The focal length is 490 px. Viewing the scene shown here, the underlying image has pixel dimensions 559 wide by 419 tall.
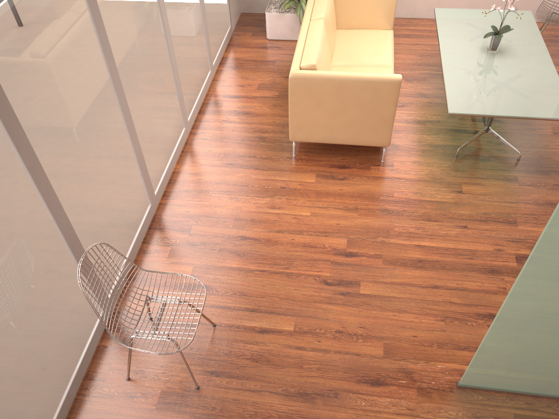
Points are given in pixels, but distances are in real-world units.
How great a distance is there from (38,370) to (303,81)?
108 inches

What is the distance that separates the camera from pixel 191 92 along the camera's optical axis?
4727mm

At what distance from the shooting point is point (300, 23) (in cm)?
587

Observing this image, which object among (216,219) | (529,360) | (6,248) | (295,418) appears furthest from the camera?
(216,219)

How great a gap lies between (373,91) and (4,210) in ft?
9.04

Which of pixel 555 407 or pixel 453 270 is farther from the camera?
pixel 453 270

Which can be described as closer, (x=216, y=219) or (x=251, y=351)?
(x=251, y=351)

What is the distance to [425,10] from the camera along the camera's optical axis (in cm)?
626

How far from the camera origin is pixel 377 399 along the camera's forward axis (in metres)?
2.81

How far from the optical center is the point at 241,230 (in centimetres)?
382

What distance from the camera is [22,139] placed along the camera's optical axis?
2293mm

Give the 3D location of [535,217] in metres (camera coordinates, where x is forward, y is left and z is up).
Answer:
(3.83, -1.99, -0.06)

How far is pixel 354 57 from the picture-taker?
15.9 ft

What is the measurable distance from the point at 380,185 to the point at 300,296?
4.35 feet

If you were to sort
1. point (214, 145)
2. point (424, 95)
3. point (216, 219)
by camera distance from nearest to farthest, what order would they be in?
point (216, 219) < point (214, 145) < point (424, 95)

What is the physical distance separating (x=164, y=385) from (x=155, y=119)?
6.69 ft

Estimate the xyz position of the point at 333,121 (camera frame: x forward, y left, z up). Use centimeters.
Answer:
(414, -45, 72)

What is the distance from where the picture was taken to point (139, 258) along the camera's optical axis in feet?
12.0

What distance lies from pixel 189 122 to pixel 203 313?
2111 millimetres

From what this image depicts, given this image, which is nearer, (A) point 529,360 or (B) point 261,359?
(A) point 529,360

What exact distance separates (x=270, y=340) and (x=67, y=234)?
1.38 metres

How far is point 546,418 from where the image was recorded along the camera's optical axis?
106 inches

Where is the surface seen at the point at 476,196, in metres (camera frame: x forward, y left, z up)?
(4.02, -1.60, 0.10)
